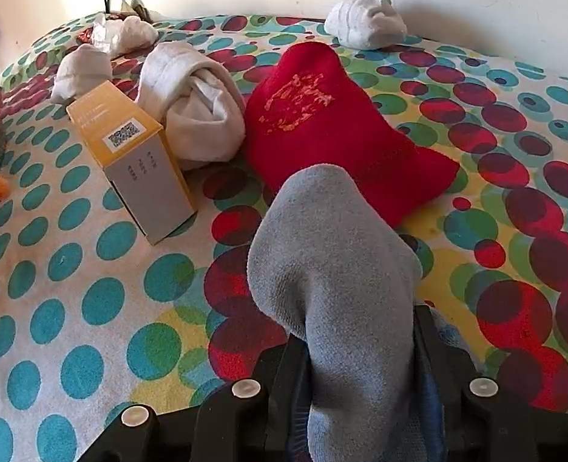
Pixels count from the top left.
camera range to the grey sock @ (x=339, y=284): 4 inches
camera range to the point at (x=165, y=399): 5 inches
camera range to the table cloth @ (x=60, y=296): 6 inches
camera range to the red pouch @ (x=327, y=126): 6 inches
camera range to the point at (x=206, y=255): 6 inches
